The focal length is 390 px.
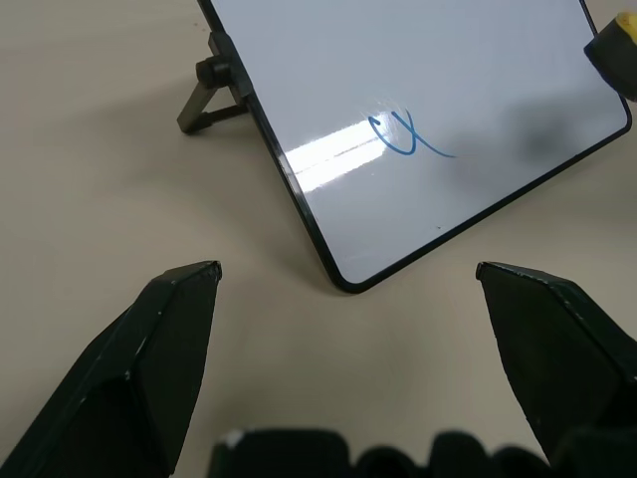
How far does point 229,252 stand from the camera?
0.20 m

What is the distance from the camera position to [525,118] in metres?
0.26

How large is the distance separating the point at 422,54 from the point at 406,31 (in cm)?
1.6

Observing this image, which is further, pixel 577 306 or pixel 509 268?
pixel 509 268

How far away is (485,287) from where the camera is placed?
0.10m

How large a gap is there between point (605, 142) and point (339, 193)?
228mm

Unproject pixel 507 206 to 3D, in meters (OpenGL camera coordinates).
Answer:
(0.118, 0.022, -0.243)

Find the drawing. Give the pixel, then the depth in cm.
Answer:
(404, 136), 21.6 cm

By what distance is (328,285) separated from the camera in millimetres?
196

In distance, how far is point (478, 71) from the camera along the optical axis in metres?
0.24

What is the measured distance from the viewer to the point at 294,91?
19.3 centimetres

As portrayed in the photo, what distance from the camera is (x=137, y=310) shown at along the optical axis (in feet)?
0.23

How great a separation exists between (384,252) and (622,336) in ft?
0.45

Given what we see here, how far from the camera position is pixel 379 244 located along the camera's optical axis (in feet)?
0.65

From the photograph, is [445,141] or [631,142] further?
[631,142]

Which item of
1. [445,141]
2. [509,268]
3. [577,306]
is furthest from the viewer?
[445,141]

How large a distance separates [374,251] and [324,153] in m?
0.06

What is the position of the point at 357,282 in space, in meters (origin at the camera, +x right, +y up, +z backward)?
(0.019, -0.020, -0.191)
